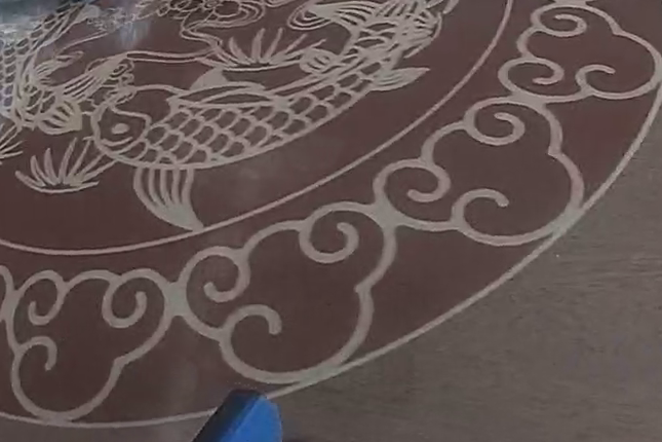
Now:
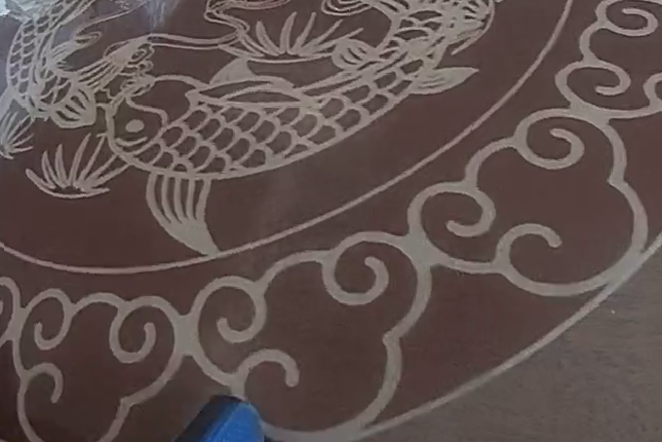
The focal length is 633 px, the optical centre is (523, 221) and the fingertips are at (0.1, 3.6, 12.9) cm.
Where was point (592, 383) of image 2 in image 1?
[542, 314]
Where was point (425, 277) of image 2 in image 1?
[390, 236]
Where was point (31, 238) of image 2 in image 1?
[22, 230]
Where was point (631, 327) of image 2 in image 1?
[574, 267]
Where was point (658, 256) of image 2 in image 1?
[594, 209]
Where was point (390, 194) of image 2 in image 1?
[356, 172]
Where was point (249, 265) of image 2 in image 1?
[232, 236]
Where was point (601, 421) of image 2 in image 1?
[552, 345]
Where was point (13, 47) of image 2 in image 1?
out of view
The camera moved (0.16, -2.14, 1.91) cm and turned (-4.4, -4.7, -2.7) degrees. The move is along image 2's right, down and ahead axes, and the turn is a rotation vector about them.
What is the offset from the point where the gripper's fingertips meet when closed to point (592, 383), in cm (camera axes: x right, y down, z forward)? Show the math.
In image 1: (542, 314)
Lens distortion: small
With the camera's turn undone = (542, 314) rotated by (4.4, 4.7, 2.7) degrees = (591, 267)
Shift in y = 267 - 383 = -116 px
Pixels from centre = 267 - 221 = 46 px
Depth = (focal length * move down - pixels from centre * move ahead) / shift = (633 * (-2.14) - 46 * 1.91) / (-116) = (-1354.62 - 87.86) / (-116) = -1442.48 / (-116) = 12.4 cm
Right of the camera = (x - centre x) * depth / focal length = (592 - 523) * 12.4 / 633 = 1.4 cm
Down from the camera = (y - centre y) * depth / focal length = (383 - 221) * 12.4 / 633 = 3.2 cm
From the fingertips = (right, down, depth) - fingertips = (1.4, 3.2, 12.4) - (0.1, 3.6, 12.9) = (1.3, -0.4, -0.5) cm
Would the fingertips close on that exact spot? yes
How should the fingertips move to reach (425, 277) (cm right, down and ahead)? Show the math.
In image 1: (390, 236)
Lens distortion: small
With the camera's turn undone = (390, 236) rotated by (4.4, 4.7, 2.7) degrees = (444, 182)
Shift in y = 182 - 277 = -95 px
Pixels from centre = 182 - 221 = -39 px
Depth = (focal length * move down - pixels from centre * move ahead) / shift = (633 * (-2.14) - (-39) * 1.91) / (-95) = (-1354.62 - (-74.49)) / (-95) = -1280.13 / (-95) = 13.5 cm
Right of the camera = (x - centre x) * depth / focal length = (425 - 523) * 13.5 / 633 = -2.1 cm
Down from the camera = (y - centre y) * depth / focal length = (277 - 221) * 13.5 / 633 = 1.2 cm
From the fingertips = (right, down, depth) - fingertips = (-2.1, 1.2, 13.5) - (0.1, 3.6, 12.9) = (-2.2, -2.4, 0.6) cm
Would the fingertips close on that exact spot? no
